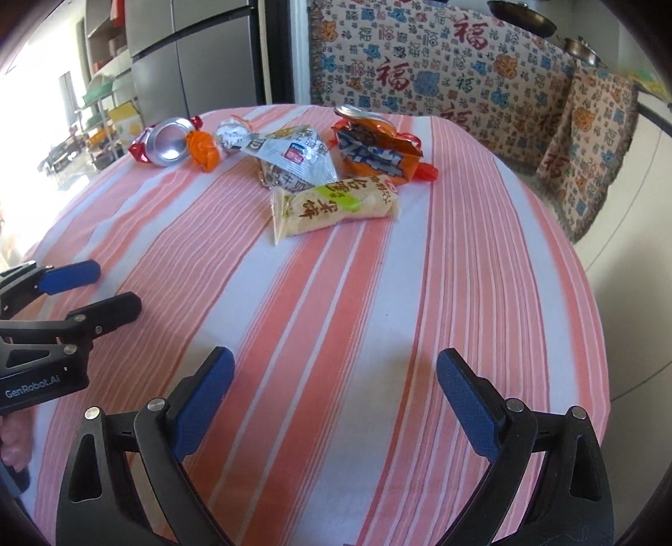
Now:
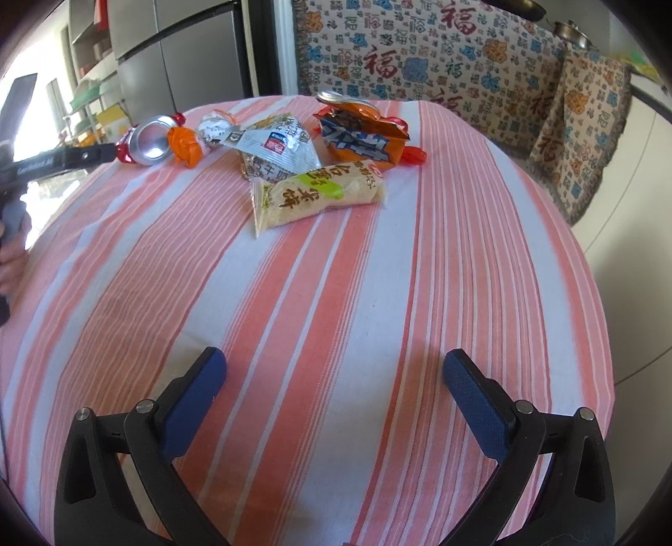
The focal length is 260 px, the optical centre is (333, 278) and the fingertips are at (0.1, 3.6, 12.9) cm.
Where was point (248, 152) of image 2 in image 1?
[267, 161]
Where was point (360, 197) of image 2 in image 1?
[376, 210]
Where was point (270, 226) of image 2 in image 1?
[289, 234]
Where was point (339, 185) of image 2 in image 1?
[357, 198]
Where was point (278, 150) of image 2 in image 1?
[297, 160]
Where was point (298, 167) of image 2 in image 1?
[316, 178]
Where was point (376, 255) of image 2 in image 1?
[389, 267]
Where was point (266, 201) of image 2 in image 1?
[286, 211]
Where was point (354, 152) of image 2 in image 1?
[369, 166]
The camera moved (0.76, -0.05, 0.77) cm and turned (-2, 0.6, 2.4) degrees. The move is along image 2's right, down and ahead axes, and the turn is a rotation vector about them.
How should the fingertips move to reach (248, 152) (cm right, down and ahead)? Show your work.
Same point in image 1: (267, 161)
Lens distortion: too large to triangulate
Estimated depth: about 16.9 cm
Right of the camera: about -6.3 cm
Down from the camera: about -9.3 cm
From the fingertips = (right, down, depth) - fingertips = (-6.3, -9.3, 16.9) - (0.1, 3.6, 12.9) = (-6.4, -12.9, 4.0) cm
Would the fingertips close on that exact spot? no
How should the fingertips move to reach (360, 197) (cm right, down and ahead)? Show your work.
Same point in image 1: (376, 210)
Lens distortion: small
Without the rotation = (376, 210) rotated by (2, -0.6, -2.4) degrees = (371, 199)
Shift in x = 371 - 360 = 11 px
Pixels from centre = 371 - 333 = 38 px
Depth = (focal length * move right - pixels from centre * move ahead) / shift = (260 * 0.76 - 38 * 0.77) / 11 = (197.6 - 29.26) / 11 = 168.34 / 11 = 15.3 cm
Right of the camera: about 1.7 cm
Down from the camera: about -5.0 cm
From the fingertips = (right, down, depth) - fingertips = (1.7, -5.0, 15.3) - (0.1, 3.6, 12.9) = (1.6, -8.6, 2.4) cm
Would the fingertips close on that exact spot? no
